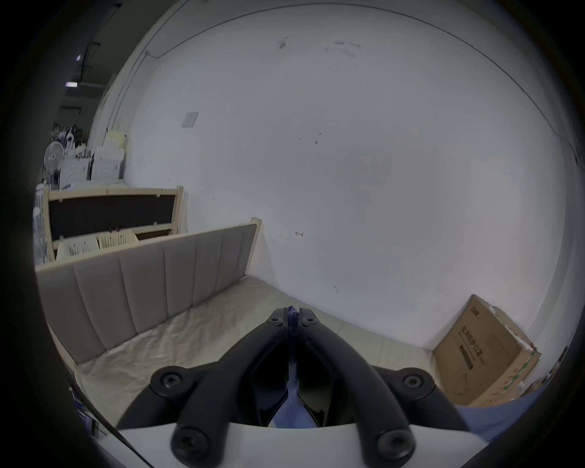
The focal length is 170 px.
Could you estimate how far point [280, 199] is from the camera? That's 103.3 centimeters.
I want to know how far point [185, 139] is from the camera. It's about 123.6 centimeters away.
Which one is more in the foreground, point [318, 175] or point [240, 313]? Point [240, 313] is in front.
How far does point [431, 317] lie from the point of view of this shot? The camera is 79.2 centimeters from point [431, 317].
